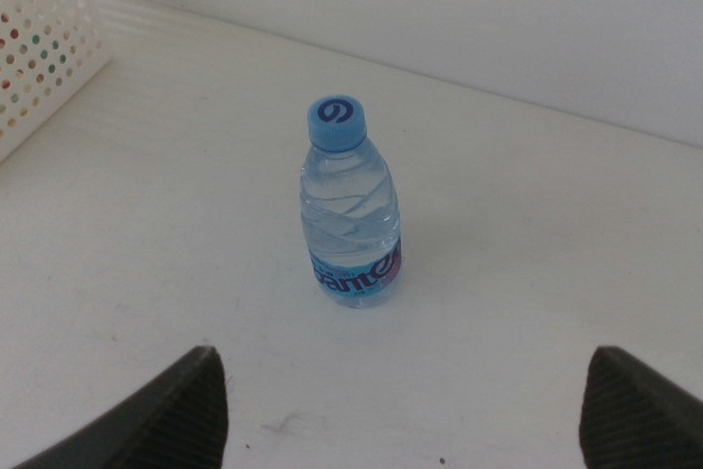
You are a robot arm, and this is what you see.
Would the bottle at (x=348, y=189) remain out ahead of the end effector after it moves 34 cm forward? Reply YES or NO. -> NO
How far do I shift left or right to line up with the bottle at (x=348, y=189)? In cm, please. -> Close to 2.1 cm left.
